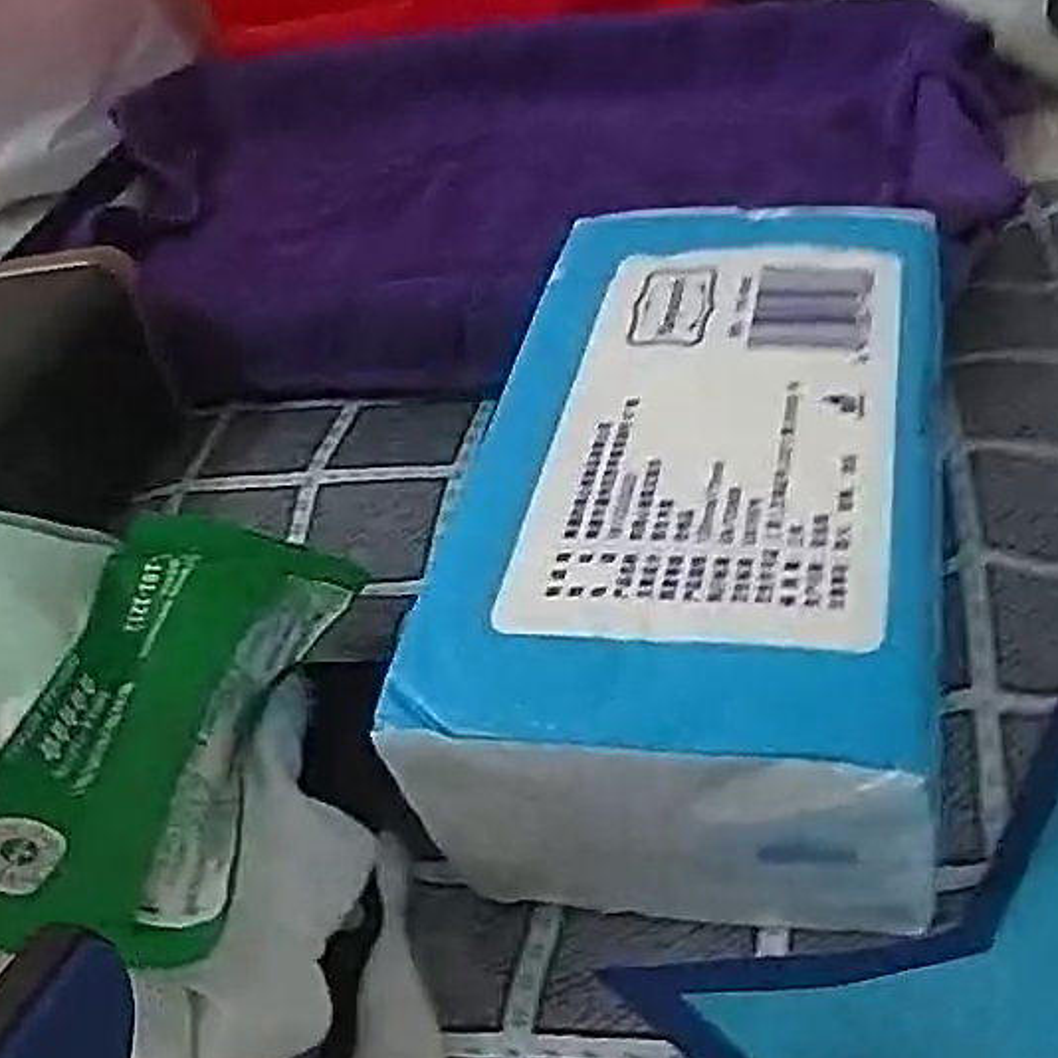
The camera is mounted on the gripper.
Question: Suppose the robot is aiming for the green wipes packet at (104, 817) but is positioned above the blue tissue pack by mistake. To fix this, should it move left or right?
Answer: left

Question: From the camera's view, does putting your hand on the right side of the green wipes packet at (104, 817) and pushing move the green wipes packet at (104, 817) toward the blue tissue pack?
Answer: no

